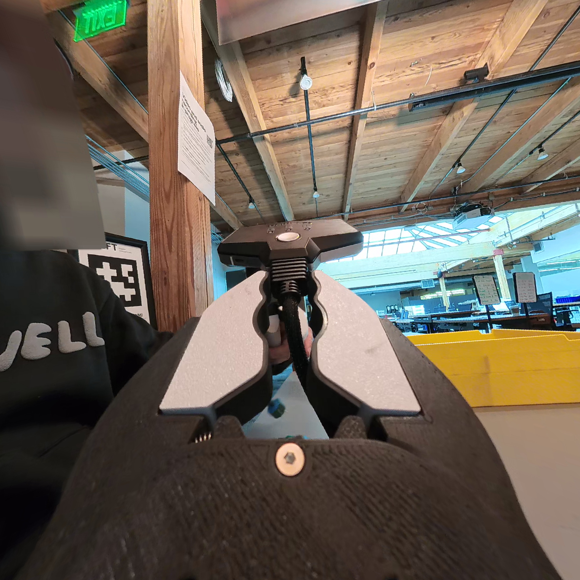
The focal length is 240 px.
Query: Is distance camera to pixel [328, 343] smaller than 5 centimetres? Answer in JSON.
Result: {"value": false}
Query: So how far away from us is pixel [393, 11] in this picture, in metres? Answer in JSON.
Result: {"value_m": 2.095}
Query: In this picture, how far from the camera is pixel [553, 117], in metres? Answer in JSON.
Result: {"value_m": 3.106}
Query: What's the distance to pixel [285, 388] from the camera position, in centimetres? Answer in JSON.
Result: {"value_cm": 60.3}
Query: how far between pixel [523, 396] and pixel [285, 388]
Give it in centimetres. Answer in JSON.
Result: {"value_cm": 44.2}
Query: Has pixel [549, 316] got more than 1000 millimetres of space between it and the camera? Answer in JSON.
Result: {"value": true}
